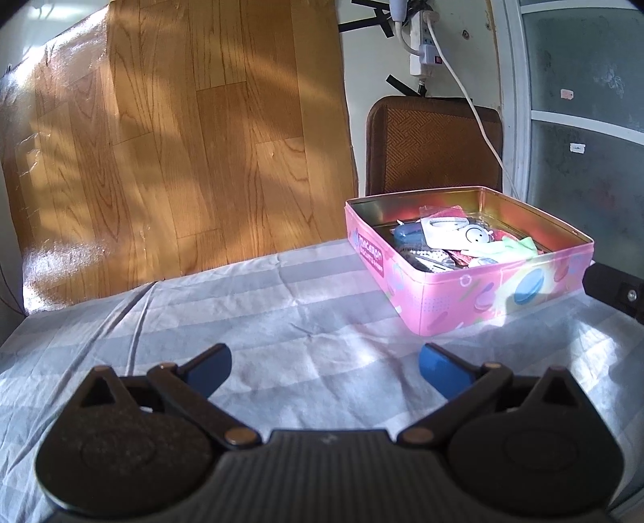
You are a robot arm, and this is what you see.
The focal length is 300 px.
**Question:** So how much further back is the surface at (x=358, y=290) than the surface at (x=390, y=266), then? A rough figure will do.
**Answer:** 5 cm.

**Question:** What's the camera depth reading for the surface at (x=130, y=301)? A rough figure will do.
**Answer:** 40 cm.

**Question:** How far does the camera sit from the surface at (x=170, y=290)? A rough figure will do.
**Answer:** 43 cm.

**Question:** the depth at the surface at (x=299, y=98)? A rough figure will do.
**Answer:** 46 cm.

**Question:** Depth reading at the surface at (x=576, y=362)? A rough figure will do.
**Answer:** 22 cm.

**Question:** Let me check the distance from the surface at (x=358, y=290) to the surface at (x=426, y=254). A rough figure will do.
**Answer:** 10 cm.

**Question:** Work out how far the surface at (x=426, y=254) is from the camera's viewpoint. A rough figure will do.
**Answer:** 37 cm.

**Question:** How far is the surface at (x=390, y=266) to the surface at (x=170, y=290)? A rough figure will do.
**Answer:** 34 cm.

